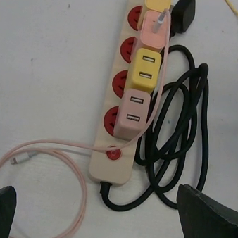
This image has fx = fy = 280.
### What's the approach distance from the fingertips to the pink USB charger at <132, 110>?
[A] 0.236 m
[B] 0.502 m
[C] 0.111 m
[C]

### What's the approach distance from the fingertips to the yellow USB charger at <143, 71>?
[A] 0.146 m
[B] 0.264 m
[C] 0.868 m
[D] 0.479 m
[A]

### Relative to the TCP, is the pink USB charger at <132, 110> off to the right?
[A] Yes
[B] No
[A]

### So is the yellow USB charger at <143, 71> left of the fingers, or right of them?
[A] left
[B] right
[B]

